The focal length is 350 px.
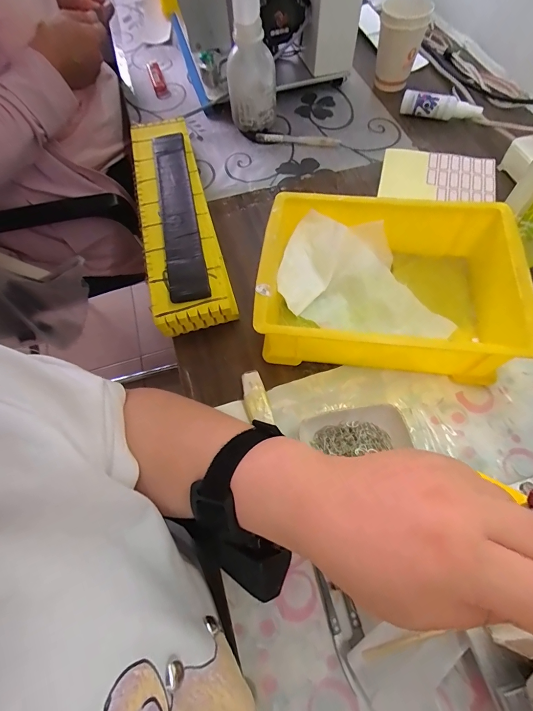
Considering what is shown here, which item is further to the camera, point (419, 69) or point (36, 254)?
point (36, 254)

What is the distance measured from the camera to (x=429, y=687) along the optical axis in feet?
0.815

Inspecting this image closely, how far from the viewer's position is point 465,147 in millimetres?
513

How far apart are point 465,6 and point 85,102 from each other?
2.375 feet

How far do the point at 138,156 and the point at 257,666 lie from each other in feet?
1.908

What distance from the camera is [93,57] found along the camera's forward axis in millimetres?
579

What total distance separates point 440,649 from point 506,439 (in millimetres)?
180

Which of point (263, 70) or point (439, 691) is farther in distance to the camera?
point (263, 70)

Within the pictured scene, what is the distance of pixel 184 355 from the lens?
0.391 meters

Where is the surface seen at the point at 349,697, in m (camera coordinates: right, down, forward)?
(0.060, 0.246, 0.254)

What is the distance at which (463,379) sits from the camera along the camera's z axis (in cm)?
34.8

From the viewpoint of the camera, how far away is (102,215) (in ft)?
2.013

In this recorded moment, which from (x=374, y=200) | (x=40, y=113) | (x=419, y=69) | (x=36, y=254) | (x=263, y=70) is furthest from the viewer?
(x=36, y=254)

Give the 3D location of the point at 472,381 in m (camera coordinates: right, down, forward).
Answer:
(0.202, 0.025, 0.346)

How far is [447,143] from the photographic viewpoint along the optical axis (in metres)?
0.524

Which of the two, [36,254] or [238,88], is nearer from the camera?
[238,88]

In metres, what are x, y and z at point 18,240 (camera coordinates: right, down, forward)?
(-0.449, -0.207, 0.637)

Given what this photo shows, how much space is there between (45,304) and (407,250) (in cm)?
69.9

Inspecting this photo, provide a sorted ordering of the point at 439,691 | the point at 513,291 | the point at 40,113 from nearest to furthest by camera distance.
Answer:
the point at 439,691 < the point at 513,291 < the point at 40,113

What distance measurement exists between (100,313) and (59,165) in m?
0.700

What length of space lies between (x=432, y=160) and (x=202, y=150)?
345 millimetres

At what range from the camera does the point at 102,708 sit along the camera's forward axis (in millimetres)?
141

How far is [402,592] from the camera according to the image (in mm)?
148
